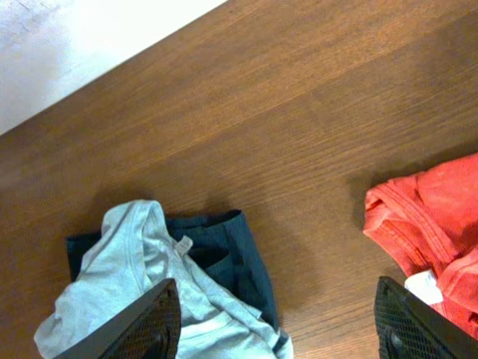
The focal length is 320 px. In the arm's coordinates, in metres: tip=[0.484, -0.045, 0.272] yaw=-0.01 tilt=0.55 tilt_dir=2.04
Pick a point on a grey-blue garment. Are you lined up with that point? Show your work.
Grey-blue garment: at (135, 257)
Spot straight below the gripper: (345, 215)
Gap right in the image ≈ -0.218 m
Gap up in the image ≈ -0.047 m
Image right, in the arm's axes = (cos(yaw), sin(yaw)) = (cos(-0.01), sin(-0.01)) = (1.000, -0.010)
Image up, in the arm's axes = (-sin(yaw), cos(yaw)) = (0.010, 1.000)
Move = gap right × image right + gap up × image up = -0.218 × (1.000, -0.010) + (-0.047) × (0.010, 1.000) = (-0.218, -0.045) m
New position = tip + move = (0.484, -0.045) + (-0.218, -0.045) = (0.266, -0.090) m
Distance to move = √((-0.218)² + (-0.045)²) = 0.223 m
Lined up (within 0.02 m)? 0.223 ≥ 0.02, so no
